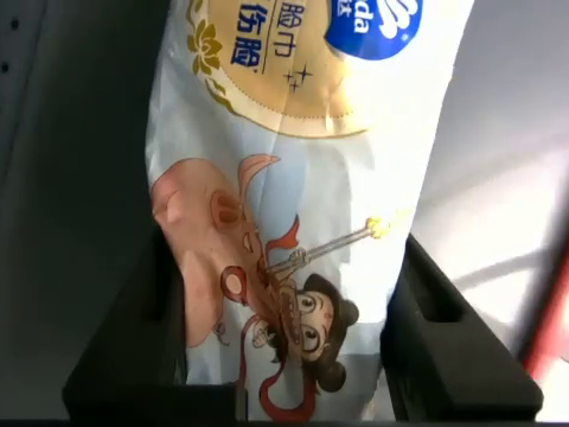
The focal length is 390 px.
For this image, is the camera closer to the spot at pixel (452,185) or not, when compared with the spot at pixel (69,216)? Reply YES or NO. YES
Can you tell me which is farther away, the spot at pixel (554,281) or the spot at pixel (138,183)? My answer is the spot at pixel (138,183).
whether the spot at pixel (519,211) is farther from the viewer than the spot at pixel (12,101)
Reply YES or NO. NO
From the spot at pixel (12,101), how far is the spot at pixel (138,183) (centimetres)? Roughly 9.1 centimetres in a straight line.
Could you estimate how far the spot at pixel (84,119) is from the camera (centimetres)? Depth: 22.6 centimetres.
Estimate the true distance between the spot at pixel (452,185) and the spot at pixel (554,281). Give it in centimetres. approx 6.2 centimetres
